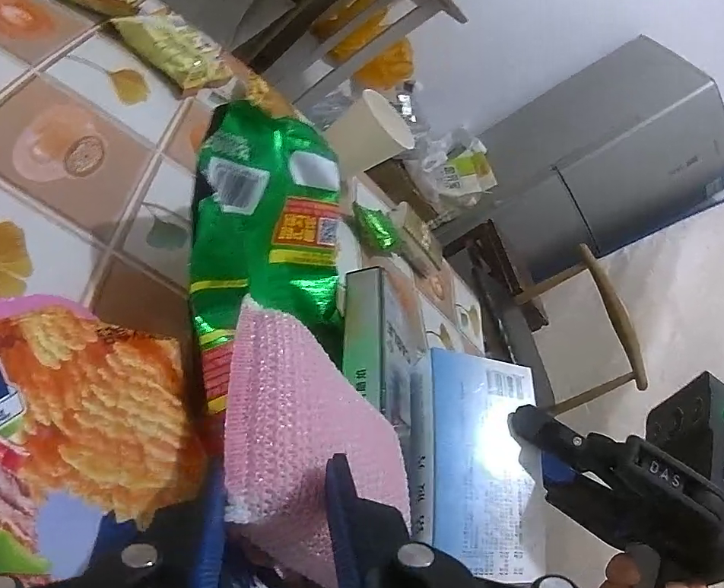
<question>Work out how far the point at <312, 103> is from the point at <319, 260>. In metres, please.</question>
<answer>About 0.742 m</answer>
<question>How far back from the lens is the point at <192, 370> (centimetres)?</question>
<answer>About 16.0 cm</answer>
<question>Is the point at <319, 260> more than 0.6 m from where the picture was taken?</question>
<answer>No</answer>
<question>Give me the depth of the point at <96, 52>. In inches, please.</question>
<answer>About 10.3 in</answer>
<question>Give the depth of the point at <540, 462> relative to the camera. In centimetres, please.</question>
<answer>About 23.6 cm</answer>
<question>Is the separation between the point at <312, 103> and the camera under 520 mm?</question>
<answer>No</answer>
